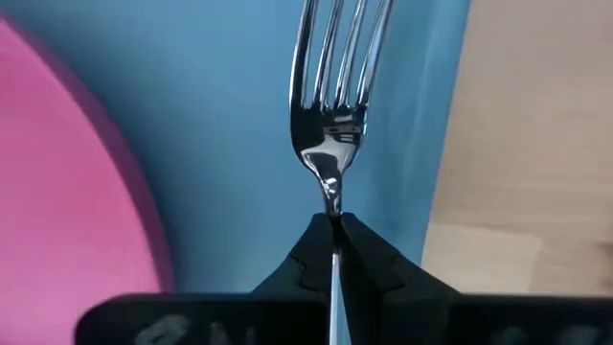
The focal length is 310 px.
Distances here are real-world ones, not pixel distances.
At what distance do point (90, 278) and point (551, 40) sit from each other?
0.22 meters

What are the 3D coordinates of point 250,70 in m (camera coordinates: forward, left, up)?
(0.116, 0.021, 0.039)

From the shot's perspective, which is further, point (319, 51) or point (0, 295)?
point (0, 295)

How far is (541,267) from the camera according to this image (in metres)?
0.12

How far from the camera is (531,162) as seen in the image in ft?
0.35

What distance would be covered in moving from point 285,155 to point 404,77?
0.05 m

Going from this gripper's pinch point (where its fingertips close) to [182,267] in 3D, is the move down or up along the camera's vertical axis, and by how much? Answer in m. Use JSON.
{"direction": "down", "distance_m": 0.026}

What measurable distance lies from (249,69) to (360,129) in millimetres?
48

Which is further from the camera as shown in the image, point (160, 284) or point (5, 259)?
point (5, 259)

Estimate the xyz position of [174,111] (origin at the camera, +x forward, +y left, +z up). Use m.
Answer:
(0.126, 0.054, 0.025)

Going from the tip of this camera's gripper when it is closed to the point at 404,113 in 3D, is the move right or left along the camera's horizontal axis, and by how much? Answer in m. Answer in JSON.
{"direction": "right", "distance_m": 0.025}

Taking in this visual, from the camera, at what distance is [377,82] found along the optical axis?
110 mm

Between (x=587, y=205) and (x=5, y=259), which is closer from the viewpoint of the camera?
(x=587, y=205)

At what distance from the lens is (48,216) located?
5.99 inches

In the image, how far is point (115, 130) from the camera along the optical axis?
0.11 metres

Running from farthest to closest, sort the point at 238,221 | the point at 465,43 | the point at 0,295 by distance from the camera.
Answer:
the point at 0,295, the point at 238,221, the point at 465,43

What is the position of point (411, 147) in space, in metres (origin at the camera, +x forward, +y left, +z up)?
(0.114, -0.039, 0.009)

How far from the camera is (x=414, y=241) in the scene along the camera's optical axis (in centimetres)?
12.2

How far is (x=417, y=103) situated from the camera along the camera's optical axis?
10.9 cm

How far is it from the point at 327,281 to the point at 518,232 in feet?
0.31

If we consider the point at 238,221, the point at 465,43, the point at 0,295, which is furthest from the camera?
the point at 0,295

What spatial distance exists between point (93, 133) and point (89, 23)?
56mm

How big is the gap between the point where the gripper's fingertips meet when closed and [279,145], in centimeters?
3.8

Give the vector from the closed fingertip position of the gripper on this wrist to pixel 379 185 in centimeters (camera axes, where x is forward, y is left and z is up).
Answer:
(1.0, -1.8, 1.4)

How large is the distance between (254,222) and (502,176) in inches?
3.85

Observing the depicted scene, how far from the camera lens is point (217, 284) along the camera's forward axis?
0.14m

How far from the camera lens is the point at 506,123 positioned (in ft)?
0.35
